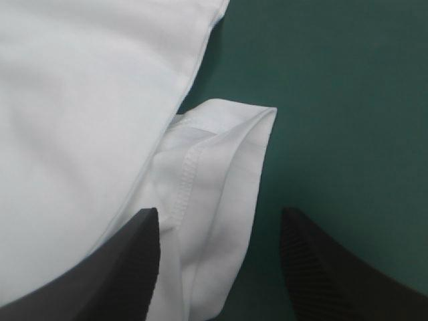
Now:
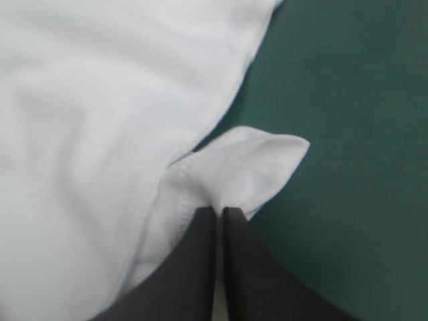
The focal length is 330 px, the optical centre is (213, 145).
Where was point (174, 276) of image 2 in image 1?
on the gripper
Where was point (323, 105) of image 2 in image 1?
[292, 37]
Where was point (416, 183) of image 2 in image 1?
[398, 103]
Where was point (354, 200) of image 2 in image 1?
[333, 130]
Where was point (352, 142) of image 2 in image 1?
[326, 70]
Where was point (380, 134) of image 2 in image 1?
[355, 58]
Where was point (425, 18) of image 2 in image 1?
out of view
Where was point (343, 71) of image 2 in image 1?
out of view
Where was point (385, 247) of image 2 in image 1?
[370, 174]
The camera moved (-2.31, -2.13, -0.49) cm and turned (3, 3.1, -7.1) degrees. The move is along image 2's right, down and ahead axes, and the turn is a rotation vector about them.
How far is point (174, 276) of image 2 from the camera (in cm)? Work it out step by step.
In image 1: it moves with the camera, so can't triangulate
Estimated depth: about 7.6 cm
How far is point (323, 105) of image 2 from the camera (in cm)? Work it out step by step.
In image 1: (292, 37)
Lens distortion: small
Corrected for the turn = (292, 37) rotated by (-3, -3.1, 7.1) degrees = (284, 66)
Disparity in x = 284 - 323 = -39 px
Pixels from centre = 284 - 213 = 71 px
Depth = (focal length * move right - pixels from centre * move ahead) / disparity = (330 * (-2.31) - 71 * (-0.49)) / (-39) = (-762.3 - (-34.79)) / (-39) = -727.51 / (-39) = 18.7 cm
